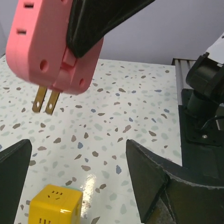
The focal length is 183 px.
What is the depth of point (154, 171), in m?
0.087
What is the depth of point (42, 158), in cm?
40.0
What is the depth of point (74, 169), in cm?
37.7
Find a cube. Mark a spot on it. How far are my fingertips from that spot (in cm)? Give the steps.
Where the fingertips would meet: pixel (77, 143), depth ≈ 14.8 cm
Cube: pixel (56, 205), depth ≈ 23.3 cm
Ahead = object depth − fingertip depth = 23.3 − 14.8 = 8.5 cm
Right of the fingertips ≈ -3.3 cm
Down from the fingertips ≈ 9.4 cm
Total distance = √(ahead² + right² + down²) = √(8.5² + (-3.3)² + 9.4²) = 13.1 cm
